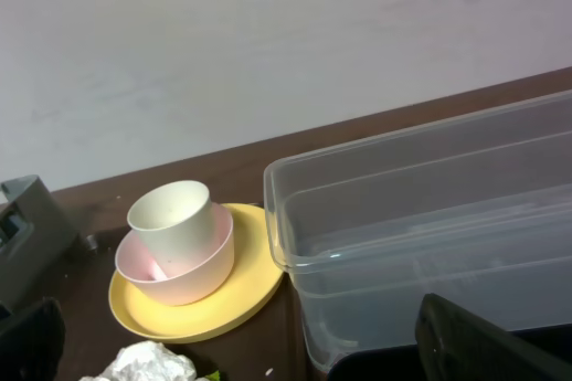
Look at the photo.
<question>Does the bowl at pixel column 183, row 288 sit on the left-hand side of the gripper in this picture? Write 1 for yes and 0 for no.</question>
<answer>1</answer>
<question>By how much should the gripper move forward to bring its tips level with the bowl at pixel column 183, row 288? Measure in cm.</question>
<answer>18.2cm.</answer>
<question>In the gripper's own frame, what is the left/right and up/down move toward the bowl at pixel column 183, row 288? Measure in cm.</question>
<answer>Left by 4.5cm, down by 13.3cm.</answer>
